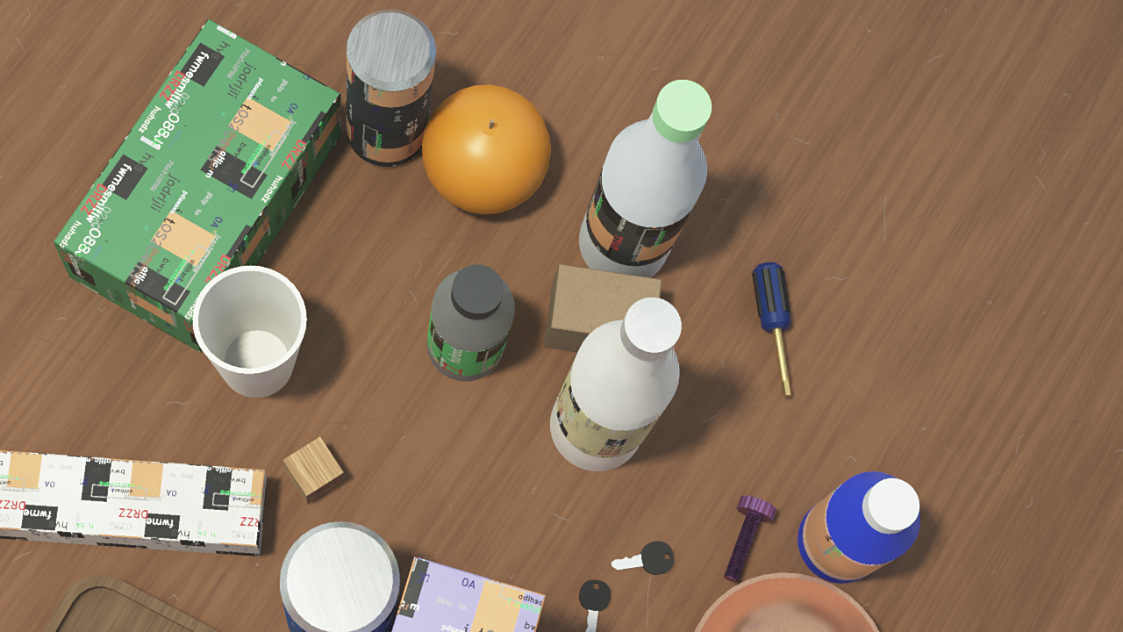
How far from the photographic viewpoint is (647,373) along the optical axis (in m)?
1.03

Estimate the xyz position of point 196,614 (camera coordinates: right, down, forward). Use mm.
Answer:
(-221, 181, 1150)

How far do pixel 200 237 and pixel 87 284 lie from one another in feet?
0.32

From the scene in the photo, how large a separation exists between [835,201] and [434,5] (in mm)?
301

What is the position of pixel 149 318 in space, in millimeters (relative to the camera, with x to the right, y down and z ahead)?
(-257, 1, 1183)

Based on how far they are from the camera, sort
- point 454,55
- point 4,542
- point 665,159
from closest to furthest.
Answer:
1. point 665,159
2. point 4,542
3. point 454,55

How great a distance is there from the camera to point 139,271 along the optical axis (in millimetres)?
1132

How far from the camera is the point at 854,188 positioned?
1278 mm

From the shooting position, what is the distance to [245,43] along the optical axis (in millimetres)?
1181

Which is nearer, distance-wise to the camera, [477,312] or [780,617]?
[477,312]

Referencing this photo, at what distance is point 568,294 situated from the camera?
46.62 inches

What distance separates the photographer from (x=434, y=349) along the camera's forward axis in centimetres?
118.0

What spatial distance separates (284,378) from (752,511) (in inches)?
11.91

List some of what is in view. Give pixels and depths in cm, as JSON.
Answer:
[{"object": "cup", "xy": [251, 328], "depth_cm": 119.6}, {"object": "can", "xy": [339, 580], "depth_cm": 104.4}]

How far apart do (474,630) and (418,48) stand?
355 millimetres

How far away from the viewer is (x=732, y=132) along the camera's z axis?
1279 millimetres

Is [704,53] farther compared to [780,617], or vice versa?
[704,53]

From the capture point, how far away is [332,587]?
104.3 cm
